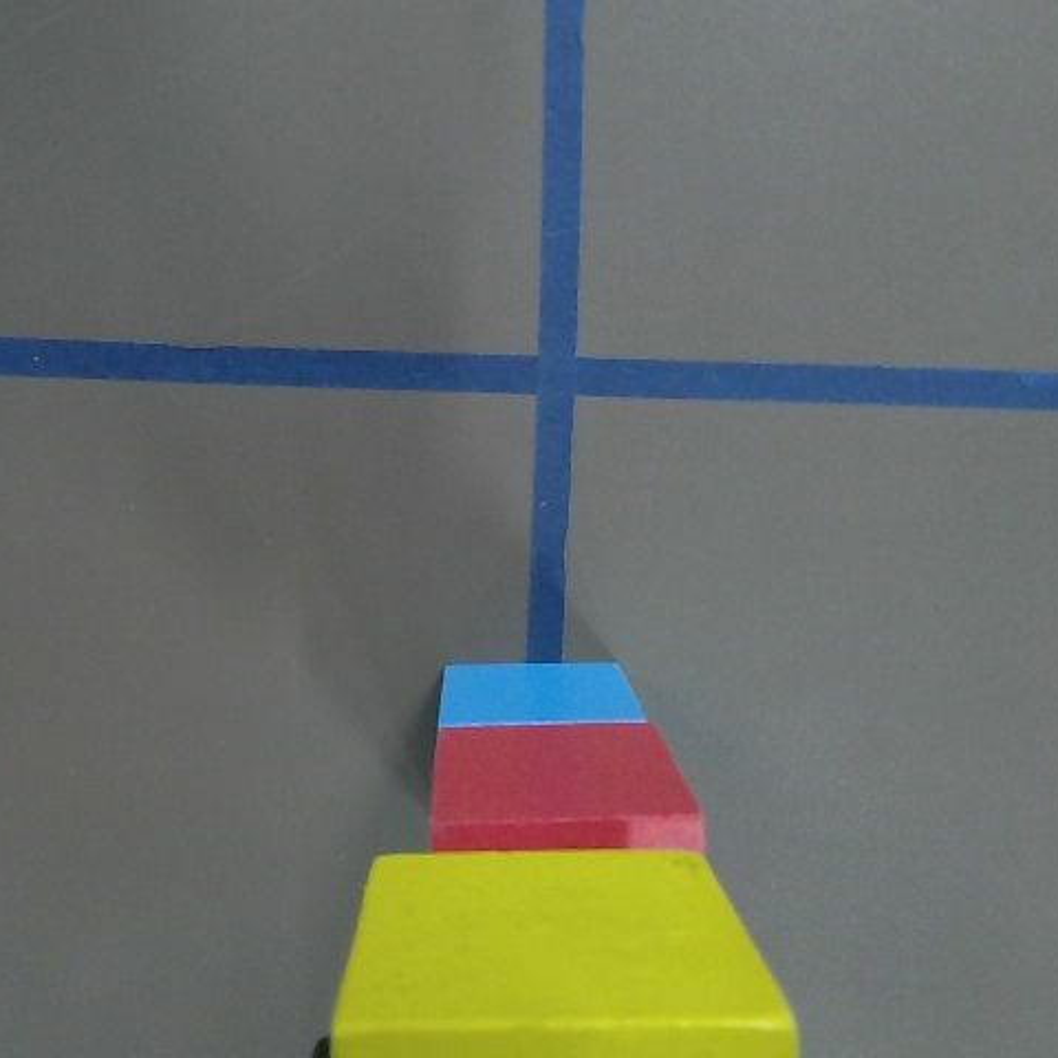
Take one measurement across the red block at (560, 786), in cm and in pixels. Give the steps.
Physical span ≈ 4.9 cm
Opposite edges: (435, 785), (688, 788)
Apparent span = √((688 - 435)² + (788 - 785)²) = 253 px
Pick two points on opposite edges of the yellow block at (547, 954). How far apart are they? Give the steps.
Physical span ≈ 5.2 cm
Opposite edges: (351, 954), (757, 954)
Apparent span = 757 - 351 = 406 px
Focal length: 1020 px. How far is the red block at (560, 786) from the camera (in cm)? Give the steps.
Depth = focal length × physical span / apparent span = 1020 × 4.9 / 253 = 19.8 cm
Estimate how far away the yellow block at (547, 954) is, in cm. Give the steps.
Depth = focal length × physical span / apparent span = 1020 × 5.2 / 406 = 13.1 cm
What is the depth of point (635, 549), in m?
0.275
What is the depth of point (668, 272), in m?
0.263
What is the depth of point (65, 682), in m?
0.282
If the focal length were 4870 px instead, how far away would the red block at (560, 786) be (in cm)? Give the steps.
Depth = focal length × physical span / apparent span = 4870 × 4.9 / 253 = 94.3 cm
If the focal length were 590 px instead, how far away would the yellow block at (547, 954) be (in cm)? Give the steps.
Depth = focal length × physical span / apparent span = 590 × 5.2 / 406 = 7.6 cm
